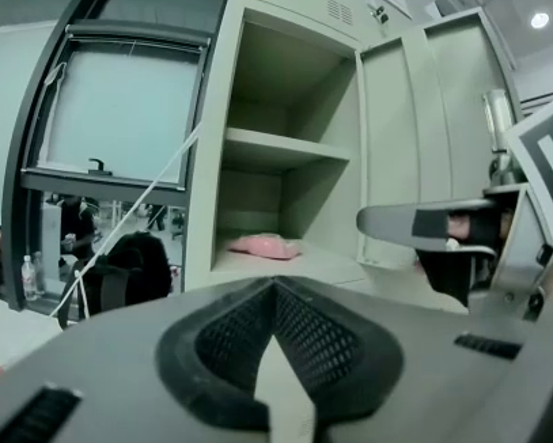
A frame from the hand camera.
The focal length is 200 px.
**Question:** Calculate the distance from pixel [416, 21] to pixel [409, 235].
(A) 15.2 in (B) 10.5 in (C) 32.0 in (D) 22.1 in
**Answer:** C

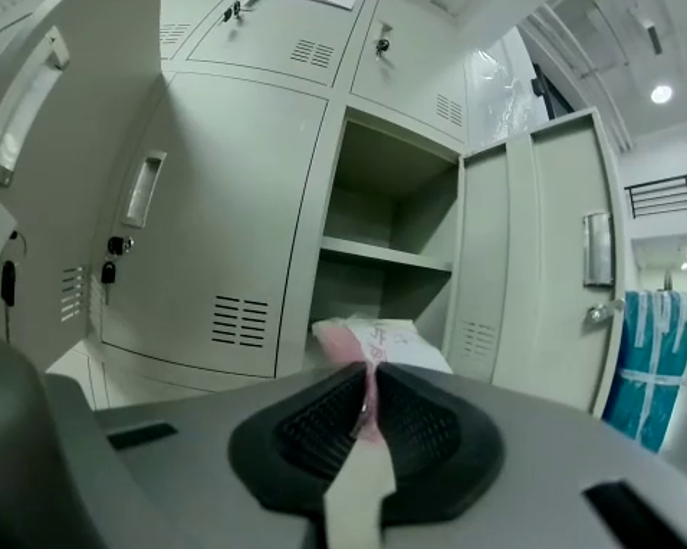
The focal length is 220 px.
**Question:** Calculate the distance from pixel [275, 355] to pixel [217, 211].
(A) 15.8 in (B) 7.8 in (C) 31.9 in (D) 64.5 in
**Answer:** B

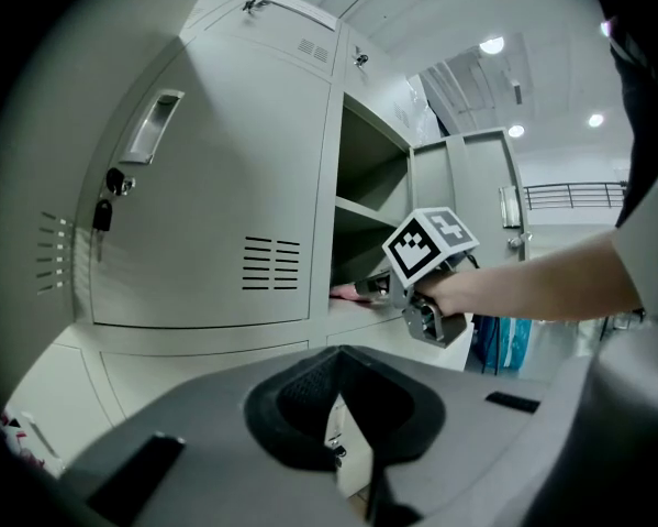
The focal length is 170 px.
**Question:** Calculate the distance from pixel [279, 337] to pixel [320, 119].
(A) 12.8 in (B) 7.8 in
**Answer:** A

